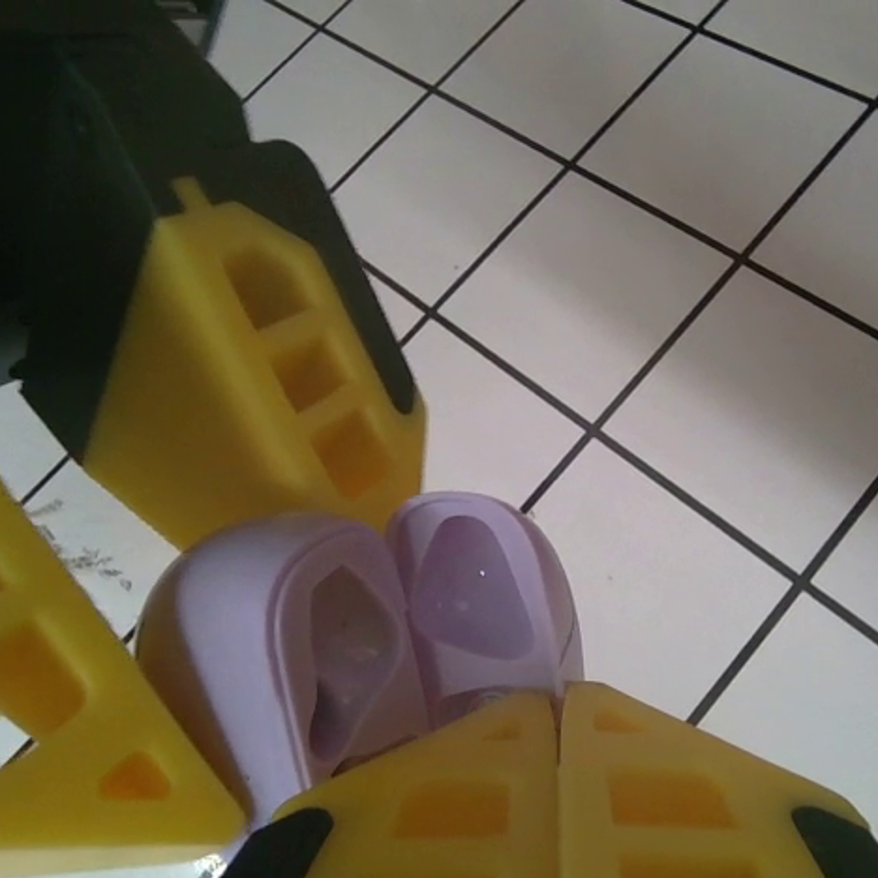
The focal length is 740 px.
How far is the lilac case at (494, 623) from where the picture was taken? Roughly is fine.
-> 4 inches
